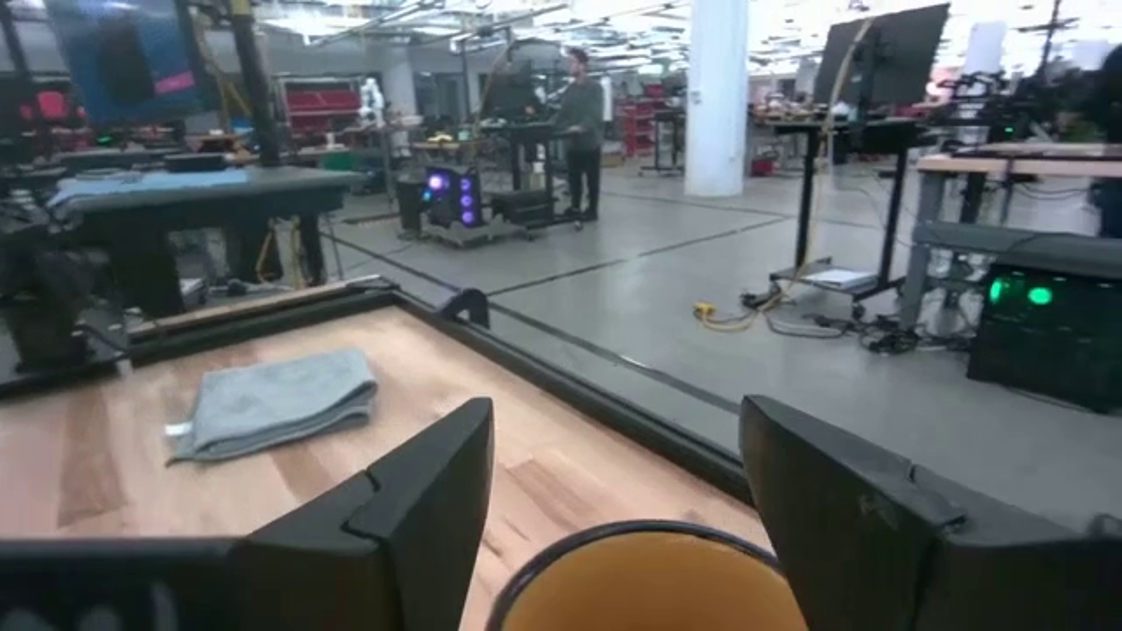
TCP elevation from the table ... 19.8 centimeters
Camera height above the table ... 25.5 centimeters
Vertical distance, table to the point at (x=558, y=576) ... 9.4 centimeters
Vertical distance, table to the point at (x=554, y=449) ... 0.0 centimeters
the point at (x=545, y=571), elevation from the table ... 9.7 centimeters
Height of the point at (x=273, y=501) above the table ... 0.0 centimeters
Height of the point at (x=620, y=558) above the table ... 9.2 centimeters
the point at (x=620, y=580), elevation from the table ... 8.4 centimeters
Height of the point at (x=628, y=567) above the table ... 8.9 centimeters
